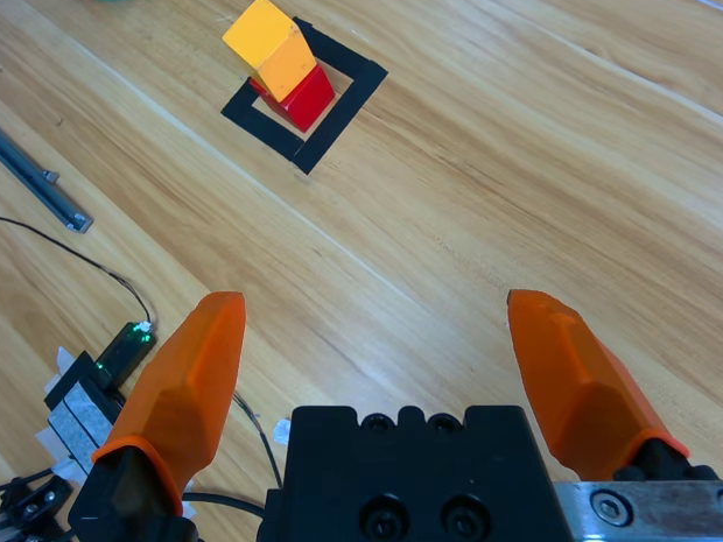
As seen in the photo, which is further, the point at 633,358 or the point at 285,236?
the point at 285,236

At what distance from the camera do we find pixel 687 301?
28.5cm

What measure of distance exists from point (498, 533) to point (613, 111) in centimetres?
33.1

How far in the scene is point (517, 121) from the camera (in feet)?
1.081

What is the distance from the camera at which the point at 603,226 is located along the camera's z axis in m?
0.304

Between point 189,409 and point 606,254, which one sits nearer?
point 189,409

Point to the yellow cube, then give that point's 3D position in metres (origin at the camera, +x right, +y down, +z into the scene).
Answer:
(268, 44), at (-0.059, -0.143, 0.291)

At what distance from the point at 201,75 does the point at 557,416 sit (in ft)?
1.318

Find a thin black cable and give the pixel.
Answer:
[85,260]

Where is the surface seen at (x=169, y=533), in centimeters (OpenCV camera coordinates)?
(-3.4, 4.6, 7.8)

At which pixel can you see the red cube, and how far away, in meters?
(303, 96), 0.336 meters

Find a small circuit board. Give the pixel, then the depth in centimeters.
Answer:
(97, 378), 35.4 centimeters

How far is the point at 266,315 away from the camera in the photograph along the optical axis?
1.137 ft

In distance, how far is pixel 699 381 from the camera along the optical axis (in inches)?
10.88

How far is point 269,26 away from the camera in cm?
29.3

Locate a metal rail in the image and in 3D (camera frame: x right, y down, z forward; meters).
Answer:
(39, 174), at (-0.288, -0.086, 0.404)

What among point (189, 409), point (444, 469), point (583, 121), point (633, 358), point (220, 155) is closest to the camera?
point (444, 469)

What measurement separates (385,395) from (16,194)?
389mm

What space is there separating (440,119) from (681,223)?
17.6 centimetres

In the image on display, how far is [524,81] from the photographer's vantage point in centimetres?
33.3

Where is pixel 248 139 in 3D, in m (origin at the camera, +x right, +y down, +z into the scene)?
(-0.093, -0.108, 0.377)

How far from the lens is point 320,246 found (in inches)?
13.64
